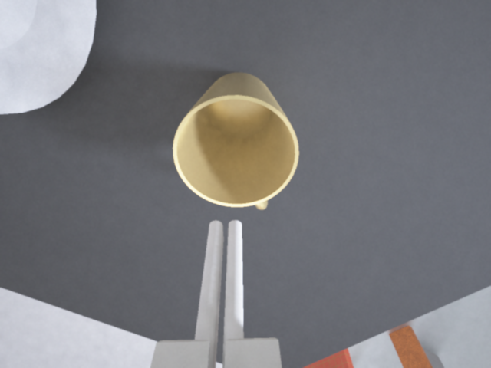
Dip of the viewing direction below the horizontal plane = 56 deg
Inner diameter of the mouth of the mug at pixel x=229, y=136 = 0.086 m
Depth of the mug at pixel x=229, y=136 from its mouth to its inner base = 0.111 m
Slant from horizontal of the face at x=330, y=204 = 0 deg
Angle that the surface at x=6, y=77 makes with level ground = 20 deg
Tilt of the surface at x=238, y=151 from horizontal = 85 deg
